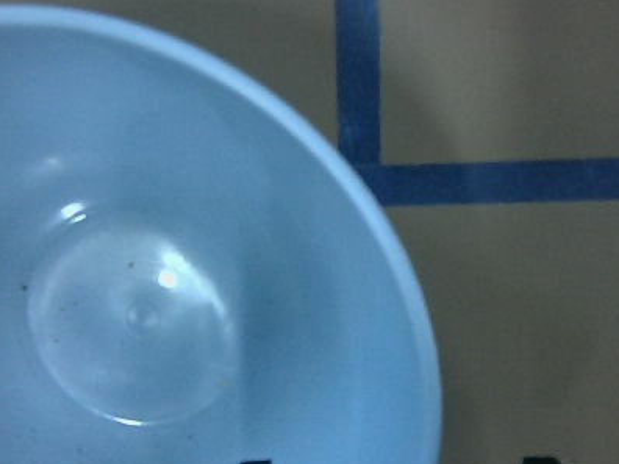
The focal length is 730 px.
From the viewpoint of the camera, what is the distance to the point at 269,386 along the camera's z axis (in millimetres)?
180

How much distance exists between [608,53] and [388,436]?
102mm

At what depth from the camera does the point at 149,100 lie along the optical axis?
0.16 meters

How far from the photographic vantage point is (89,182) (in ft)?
0.57

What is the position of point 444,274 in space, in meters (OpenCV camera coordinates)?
(0.034, 0.011, 0.183)

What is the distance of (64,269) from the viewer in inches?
7.17

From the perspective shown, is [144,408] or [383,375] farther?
[144,408]

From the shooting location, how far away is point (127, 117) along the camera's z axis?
16.1 cm

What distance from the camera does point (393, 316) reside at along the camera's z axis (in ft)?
0.49

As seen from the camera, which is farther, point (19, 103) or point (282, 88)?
point (282, 88)

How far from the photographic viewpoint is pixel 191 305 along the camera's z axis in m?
0.18

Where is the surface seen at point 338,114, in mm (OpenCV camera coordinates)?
(7, -28, 177)

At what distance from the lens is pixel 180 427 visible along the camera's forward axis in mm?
190

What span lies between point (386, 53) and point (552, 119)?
43mm

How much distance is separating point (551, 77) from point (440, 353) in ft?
0.24

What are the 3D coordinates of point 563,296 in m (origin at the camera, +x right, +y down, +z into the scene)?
(0.064, 0.016, 0.182)

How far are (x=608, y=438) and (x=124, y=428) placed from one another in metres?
0.13

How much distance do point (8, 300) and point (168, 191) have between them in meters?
0.05

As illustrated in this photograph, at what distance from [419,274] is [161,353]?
0.07 m

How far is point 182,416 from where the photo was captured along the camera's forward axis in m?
0.19

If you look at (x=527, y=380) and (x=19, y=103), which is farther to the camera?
(x=527, y=380)
